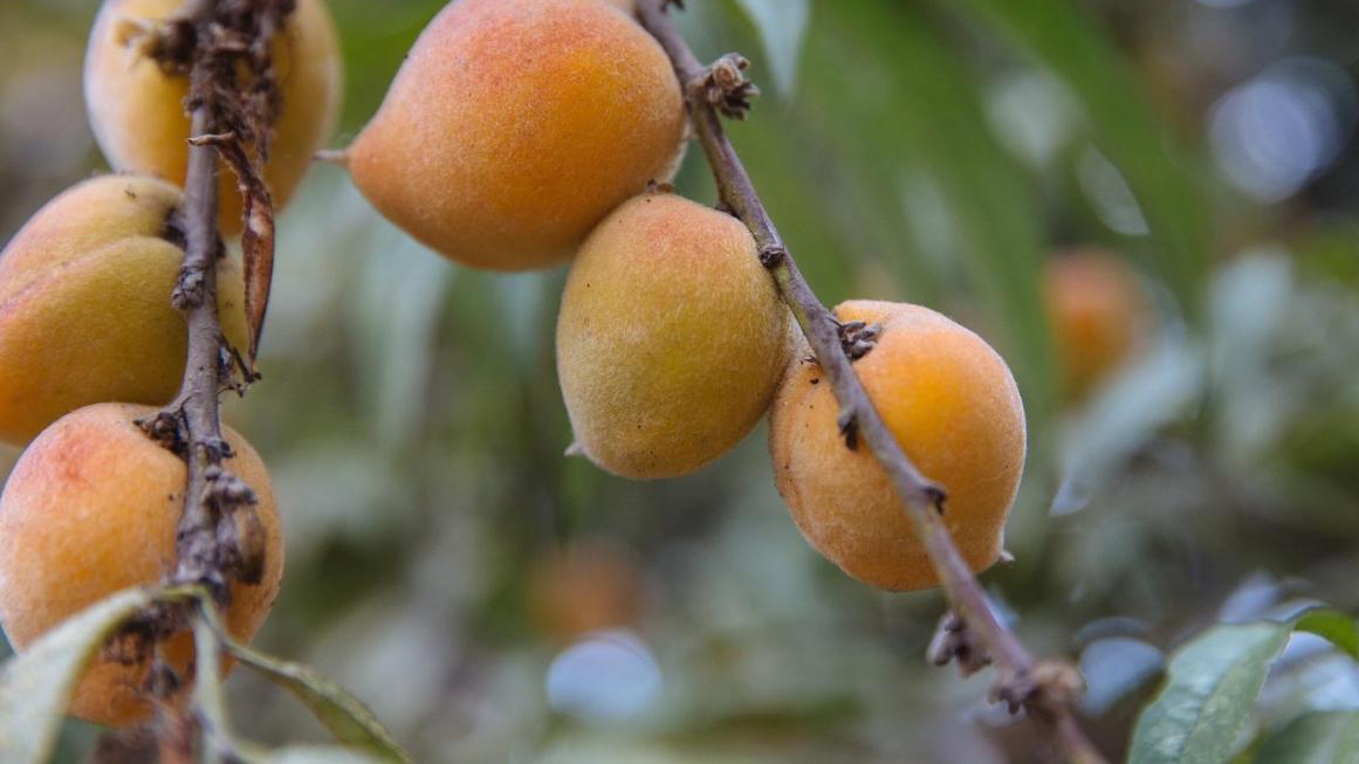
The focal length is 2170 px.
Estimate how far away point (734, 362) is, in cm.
28.7
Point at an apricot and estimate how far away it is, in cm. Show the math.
Position in the image: (521, 119)
Endpoints: (385, 215), (646, 33)
Apparent size = sqrt((646 - 385)^2 + (215 - 33)^2) = 318 px
Physical size ≈ 4.4 cm
Distance from the camera = focal length * physical size / apparent size = 2170 * 4.4 / 318 = 30.0 cm
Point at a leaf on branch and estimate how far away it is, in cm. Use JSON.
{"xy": [1051, 42], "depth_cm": 41.3}
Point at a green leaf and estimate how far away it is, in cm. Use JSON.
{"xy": [945, 151], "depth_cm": 41.9}
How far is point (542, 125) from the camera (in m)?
0.299
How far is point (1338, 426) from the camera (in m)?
0.498
